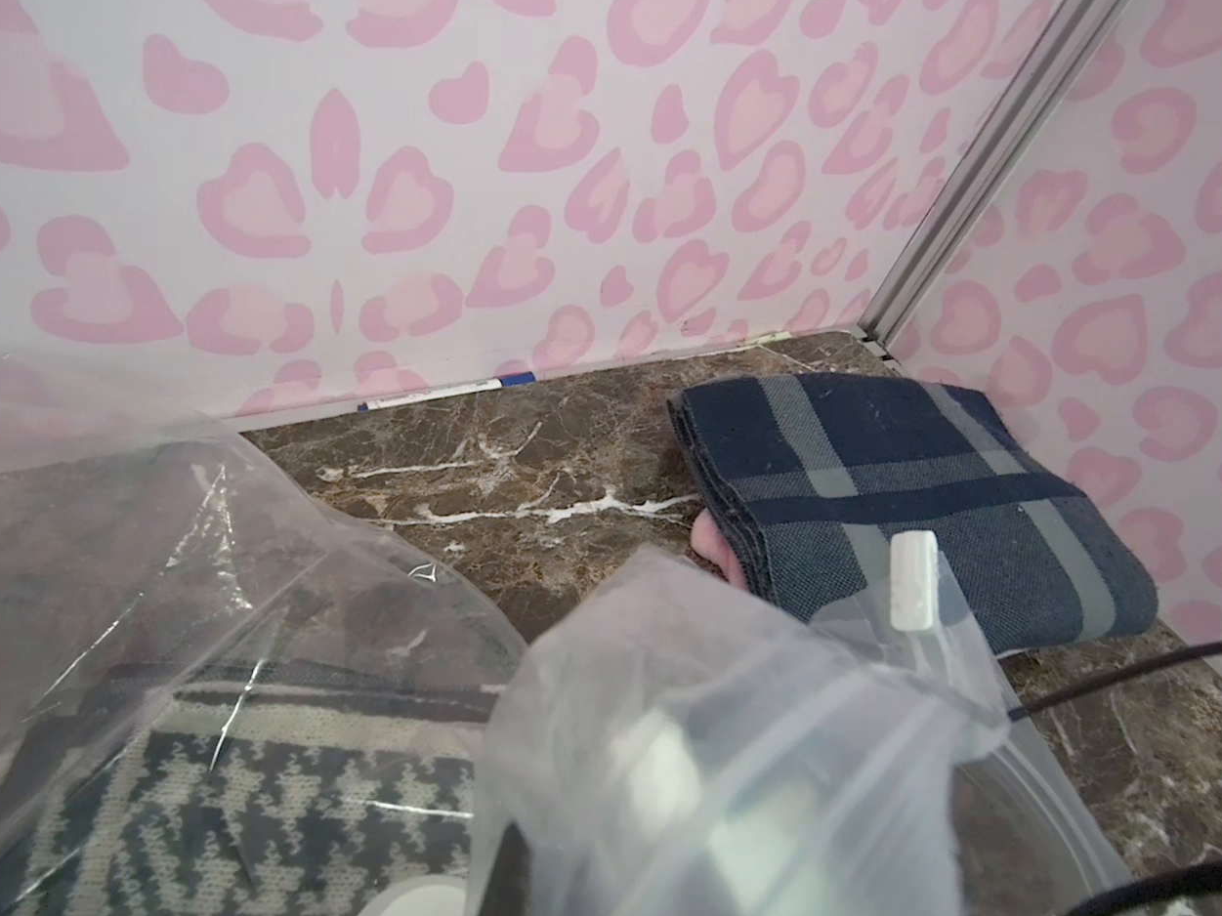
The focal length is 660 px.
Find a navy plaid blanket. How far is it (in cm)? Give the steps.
Position in the image: (827, 461)
Opposite edges: (692, 470), (1125, 546)
Size in the image = sqrt((1125 - 692)^2 + (546 - 470)^2) = 440 px
True size: about 29.6 cm
Distance = focal length * true size / size in the image = 660 * 29.6 / 440 = 44.4 cm
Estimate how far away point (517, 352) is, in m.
0.535
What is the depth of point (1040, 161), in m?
0.601
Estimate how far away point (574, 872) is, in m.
0.081
